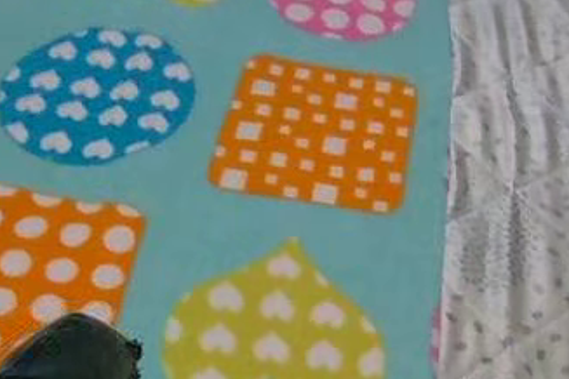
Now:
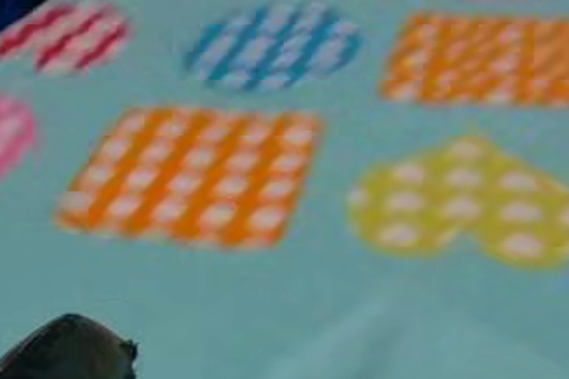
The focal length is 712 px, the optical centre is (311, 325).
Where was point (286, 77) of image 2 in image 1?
[112, 145]
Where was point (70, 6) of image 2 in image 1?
out of view
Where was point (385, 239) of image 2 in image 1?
out of view
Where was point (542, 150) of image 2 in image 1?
[355, 272]
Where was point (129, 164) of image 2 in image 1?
out of view
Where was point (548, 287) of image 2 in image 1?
out of view
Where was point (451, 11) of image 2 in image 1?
[292, 56]
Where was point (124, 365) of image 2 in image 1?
on the gripper
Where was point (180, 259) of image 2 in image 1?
out of view
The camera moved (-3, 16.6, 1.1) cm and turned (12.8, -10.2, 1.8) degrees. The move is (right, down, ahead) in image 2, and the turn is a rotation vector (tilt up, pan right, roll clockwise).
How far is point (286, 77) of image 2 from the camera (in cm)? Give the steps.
In image 1: (112, 145)
Lens distortion: small
Corrected for the turn = (112, 145) rotated by (-12.8, 10.2, -1.8) degrees = (245, 315)
Shift in y = 315 − 77 = 238 px
Pixels from centre = 315 − 325 = -10 px
Depth = (focal length × move down − pixels from centre × move ahead) / shift = (712 × 16.6 − (-10) × 1.1) / 238 = (11819.2 − (-11)) / 238 = 11830.2 / 238 = 49.7 cm
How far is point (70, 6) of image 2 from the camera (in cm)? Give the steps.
In image 1: out of view, so can't triangulate
Depth ≈ 59.7 cm
